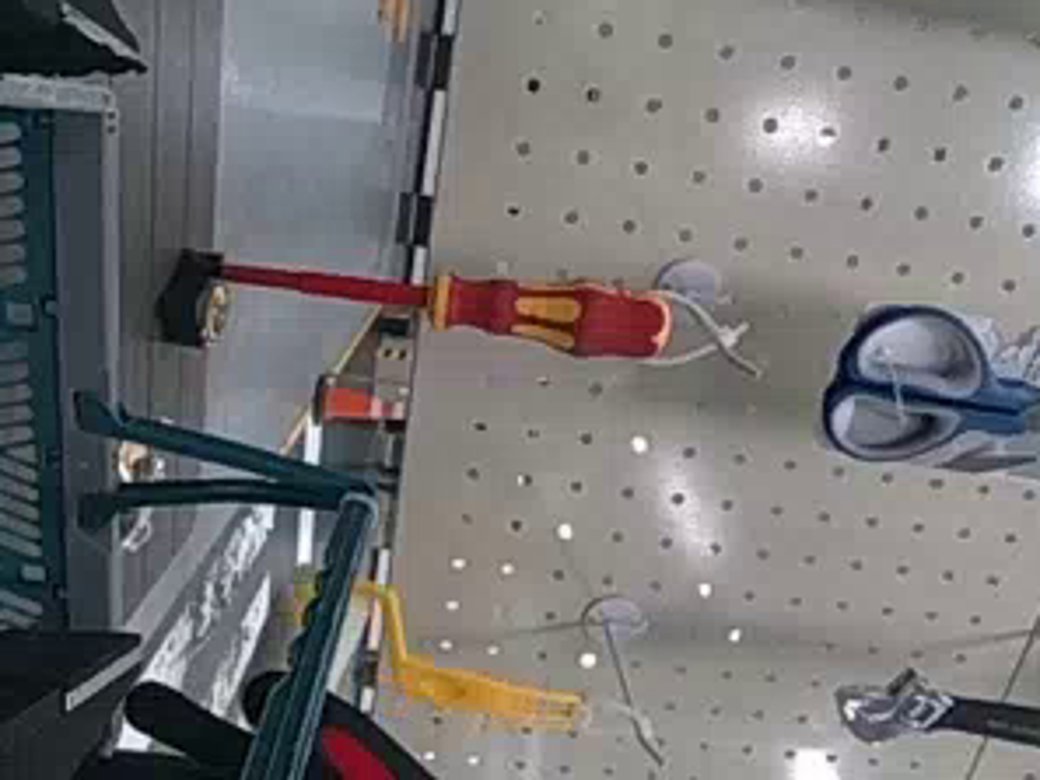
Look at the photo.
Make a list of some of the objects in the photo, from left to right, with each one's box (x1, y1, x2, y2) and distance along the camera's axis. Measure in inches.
1. red yellow screwdriver: [158, 252, 672, 360], 12.5 in
2. yellow plastic tool: [298, 581, 585, 731], 14.5 in
3. metal pegboard hook: [581, 598, 665, 766], 17.8 in
4. metal pegboard hook: [644, 259, 763, 378], 15.3 in

